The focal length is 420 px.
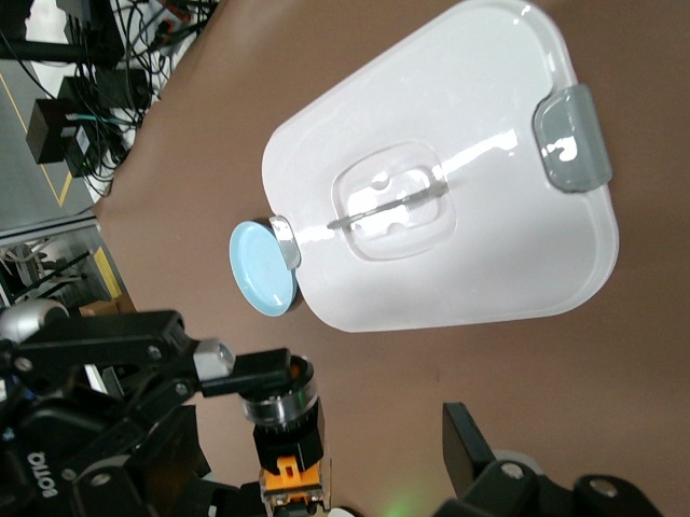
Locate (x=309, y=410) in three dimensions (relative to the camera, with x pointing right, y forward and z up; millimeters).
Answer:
(-28, 315, -114)

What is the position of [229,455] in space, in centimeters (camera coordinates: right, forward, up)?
(-34.3, 120.2, -56.6)

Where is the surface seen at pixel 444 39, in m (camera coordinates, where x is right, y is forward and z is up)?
(0.071, 0.303, 0.162)

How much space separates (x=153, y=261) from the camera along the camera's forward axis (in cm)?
112.4

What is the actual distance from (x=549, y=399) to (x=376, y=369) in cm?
26.6

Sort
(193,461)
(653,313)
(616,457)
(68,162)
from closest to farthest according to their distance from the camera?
(193,461) → (653,313) → (616,457) → (68,162)

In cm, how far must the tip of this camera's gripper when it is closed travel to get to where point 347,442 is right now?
68.7

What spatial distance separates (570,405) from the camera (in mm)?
482

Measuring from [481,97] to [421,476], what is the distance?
2.009 feet

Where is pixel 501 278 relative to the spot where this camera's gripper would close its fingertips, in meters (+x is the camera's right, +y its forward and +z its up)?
(0.133, 0.166, 0.045)

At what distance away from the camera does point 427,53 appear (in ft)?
1.030

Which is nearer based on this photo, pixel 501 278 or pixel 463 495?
pixel 463 495

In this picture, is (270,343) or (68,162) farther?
(68,162)

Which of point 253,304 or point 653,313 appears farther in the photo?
point 253,304

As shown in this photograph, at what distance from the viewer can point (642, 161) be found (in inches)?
14.63

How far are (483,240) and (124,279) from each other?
4.210ft

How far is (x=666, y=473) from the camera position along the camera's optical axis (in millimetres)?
435

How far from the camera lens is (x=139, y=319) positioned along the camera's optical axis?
298 mm

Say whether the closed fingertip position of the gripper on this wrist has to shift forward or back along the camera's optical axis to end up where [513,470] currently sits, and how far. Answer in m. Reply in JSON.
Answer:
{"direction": "back", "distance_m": 0.062}

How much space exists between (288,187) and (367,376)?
37.8 cm

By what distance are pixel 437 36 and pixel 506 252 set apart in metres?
0.170

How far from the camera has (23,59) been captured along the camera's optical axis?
2.845 ft

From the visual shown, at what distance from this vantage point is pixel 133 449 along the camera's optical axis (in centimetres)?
29.9

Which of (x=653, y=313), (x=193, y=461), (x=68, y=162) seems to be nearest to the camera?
(x=193, y=461)

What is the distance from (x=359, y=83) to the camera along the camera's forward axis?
0.361m

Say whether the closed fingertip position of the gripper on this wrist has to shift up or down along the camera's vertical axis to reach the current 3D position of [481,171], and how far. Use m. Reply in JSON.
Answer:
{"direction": "up", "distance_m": 0.127}

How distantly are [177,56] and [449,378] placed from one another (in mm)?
753
